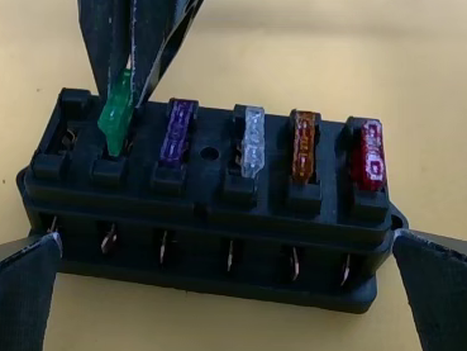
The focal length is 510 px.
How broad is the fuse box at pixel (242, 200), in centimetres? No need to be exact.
roughly 5 centimetres
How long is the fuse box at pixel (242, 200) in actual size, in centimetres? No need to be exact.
roughly 10 centimetres
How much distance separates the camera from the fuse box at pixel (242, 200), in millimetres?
roughly 120 millimetres
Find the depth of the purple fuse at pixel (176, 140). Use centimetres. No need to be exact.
roughly 12 centimetres
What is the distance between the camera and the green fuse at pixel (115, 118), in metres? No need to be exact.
roughly 0.12 metres
